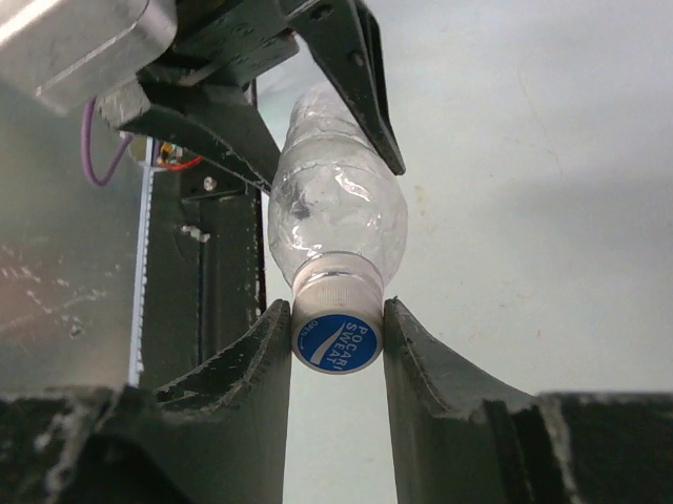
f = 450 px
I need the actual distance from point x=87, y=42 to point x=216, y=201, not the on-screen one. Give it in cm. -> Approximately 39.3 centimetres.
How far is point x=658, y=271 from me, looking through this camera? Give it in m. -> Maybe 0.402 metres.
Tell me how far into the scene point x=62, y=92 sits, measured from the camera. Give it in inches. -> It's roughly 4.4 inches from the lens.
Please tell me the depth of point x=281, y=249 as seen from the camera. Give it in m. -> Depth: 0.167 metres.
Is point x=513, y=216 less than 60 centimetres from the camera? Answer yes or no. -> Yes
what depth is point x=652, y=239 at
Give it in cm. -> Roughly 41.3 centimetres from the viewpoint.
